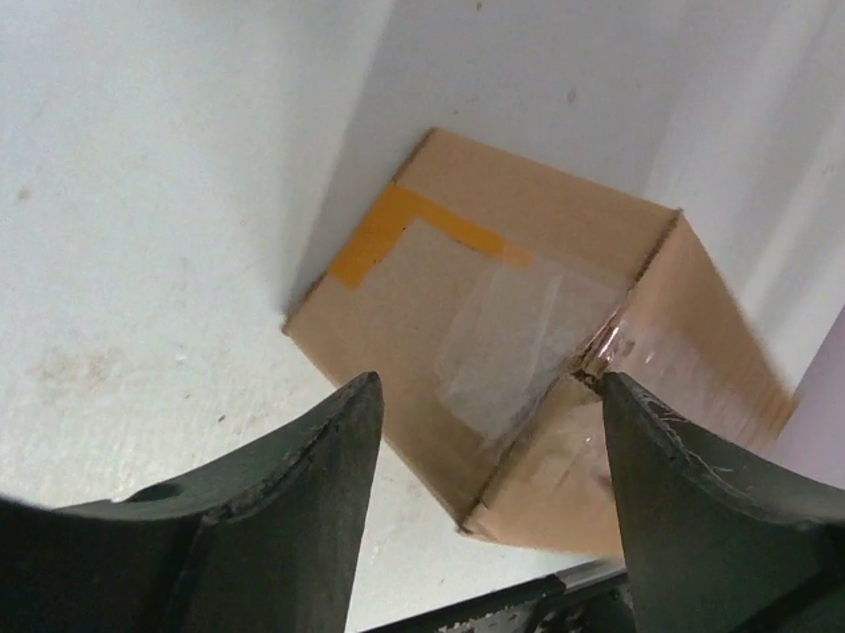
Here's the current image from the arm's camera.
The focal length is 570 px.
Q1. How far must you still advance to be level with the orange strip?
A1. Around 3.3 in forward.

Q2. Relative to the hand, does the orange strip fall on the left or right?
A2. I'd say left.

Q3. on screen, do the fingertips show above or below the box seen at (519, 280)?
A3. The fingertips appear below the box seen at (519, 280) in the frame.

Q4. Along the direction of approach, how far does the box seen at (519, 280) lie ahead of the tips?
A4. Looks like 1.3 in.

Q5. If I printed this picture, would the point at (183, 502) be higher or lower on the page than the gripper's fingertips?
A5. In the picture, the point at (183, 502) appears lower than the gripper's fingertips.

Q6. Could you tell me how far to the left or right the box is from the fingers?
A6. Approximately 0.3 in to the right.

